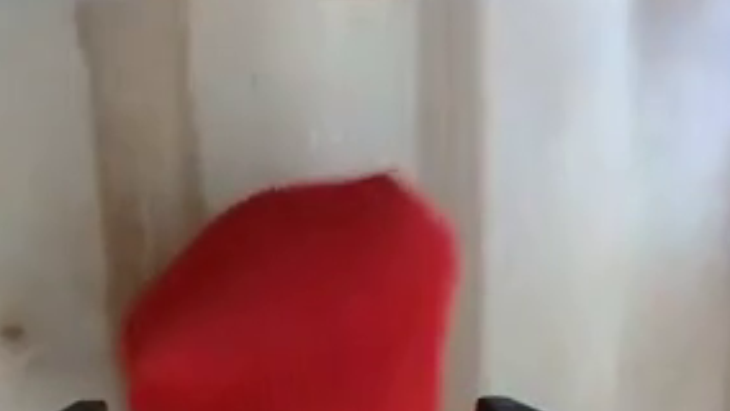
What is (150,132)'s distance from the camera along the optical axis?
19.0cm

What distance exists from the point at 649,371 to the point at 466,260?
7.0 centimetres

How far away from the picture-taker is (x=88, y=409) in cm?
9.4

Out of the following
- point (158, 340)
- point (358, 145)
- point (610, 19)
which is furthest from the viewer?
point (610, 19)

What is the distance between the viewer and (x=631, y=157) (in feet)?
0.800

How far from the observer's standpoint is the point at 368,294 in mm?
164

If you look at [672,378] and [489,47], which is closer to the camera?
[489,47]

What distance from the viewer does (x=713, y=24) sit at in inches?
9.89

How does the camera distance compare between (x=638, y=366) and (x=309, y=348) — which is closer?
(x=309, y=348)

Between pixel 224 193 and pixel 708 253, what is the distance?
0.474ft

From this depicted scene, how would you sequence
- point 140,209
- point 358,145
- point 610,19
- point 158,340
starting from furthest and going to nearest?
point 610,19 → point 358,145 → point 140,209 → point 158,340

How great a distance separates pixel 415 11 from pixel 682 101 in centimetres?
8.4

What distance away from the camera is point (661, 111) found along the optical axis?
0.247 metres

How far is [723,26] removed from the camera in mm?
253

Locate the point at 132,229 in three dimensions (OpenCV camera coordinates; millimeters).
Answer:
(-54, 5, 189)

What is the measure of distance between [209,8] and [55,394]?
0.096 metres

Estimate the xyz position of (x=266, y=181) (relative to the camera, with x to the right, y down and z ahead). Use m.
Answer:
(-0.024, -0.006, 0.202)

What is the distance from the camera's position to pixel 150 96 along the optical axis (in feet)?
0.621

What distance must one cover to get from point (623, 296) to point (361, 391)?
11.2 cm

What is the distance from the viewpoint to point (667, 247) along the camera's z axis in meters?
0.251

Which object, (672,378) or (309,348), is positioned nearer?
(309,348)

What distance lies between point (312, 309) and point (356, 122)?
0.066 m

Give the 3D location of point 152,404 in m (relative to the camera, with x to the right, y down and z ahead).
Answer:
(-0.039, 0.037, 0.148)
